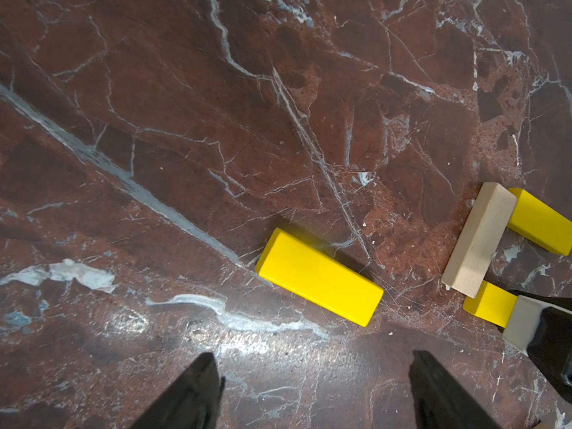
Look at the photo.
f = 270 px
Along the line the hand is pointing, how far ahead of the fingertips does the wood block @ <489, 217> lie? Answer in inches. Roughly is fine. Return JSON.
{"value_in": 5}

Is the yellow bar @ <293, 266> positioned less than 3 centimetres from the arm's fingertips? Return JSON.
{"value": false}

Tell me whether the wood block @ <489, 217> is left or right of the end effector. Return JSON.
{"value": "right"}

